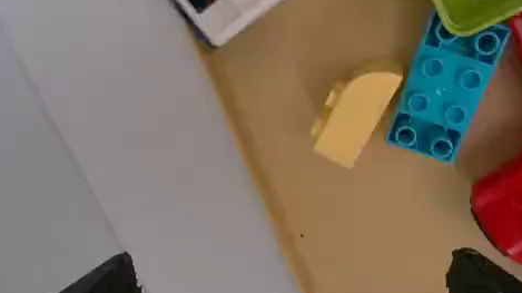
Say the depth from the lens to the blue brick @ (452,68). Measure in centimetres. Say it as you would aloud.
nineteen centimetres
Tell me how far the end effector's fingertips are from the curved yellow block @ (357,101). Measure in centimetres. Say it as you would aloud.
eleven centimetres
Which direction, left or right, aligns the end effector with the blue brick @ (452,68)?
right
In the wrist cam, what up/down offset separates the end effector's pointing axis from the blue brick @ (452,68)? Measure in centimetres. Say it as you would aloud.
up by one centimetre
